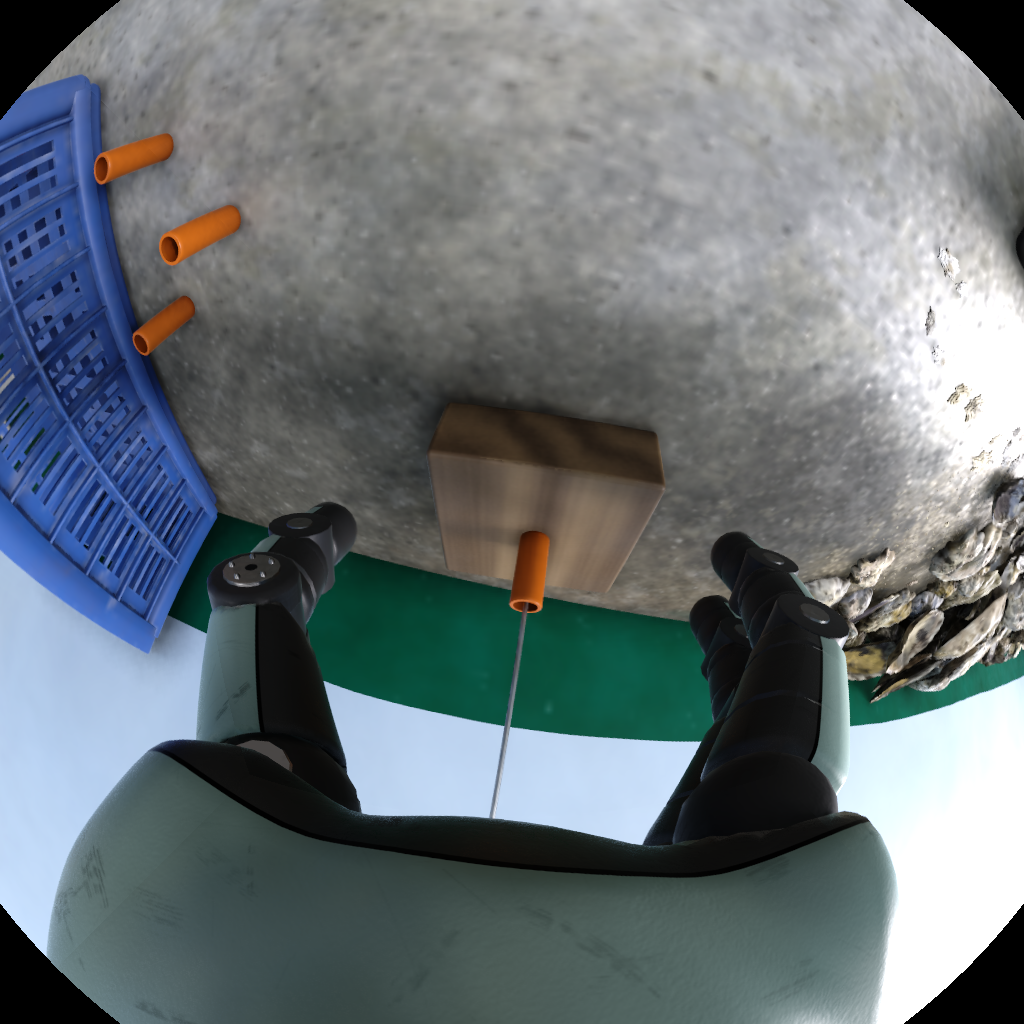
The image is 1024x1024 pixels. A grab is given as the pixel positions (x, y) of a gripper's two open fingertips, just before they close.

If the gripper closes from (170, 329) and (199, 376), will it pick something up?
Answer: No

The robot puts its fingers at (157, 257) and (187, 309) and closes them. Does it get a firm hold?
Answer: No

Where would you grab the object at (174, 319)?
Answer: [[162, 289], [191, 339]]

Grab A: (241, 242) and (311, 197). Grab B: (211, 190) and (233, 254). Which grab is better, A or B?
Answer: B

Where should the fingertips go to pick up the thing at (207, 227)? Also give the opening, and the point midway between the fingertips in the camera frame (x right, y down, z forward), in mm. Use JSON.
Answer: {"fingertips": [[207, 191], [227, 258]], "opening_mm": 37, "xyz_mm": [-134, -130, 105]}

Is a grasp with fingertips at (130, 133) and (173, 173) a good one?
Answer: Yes

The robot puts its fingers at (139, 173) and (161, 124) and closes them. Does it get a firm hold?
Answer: Yes

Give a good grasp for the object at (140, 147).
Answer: [[151, 117], [152, 185]]

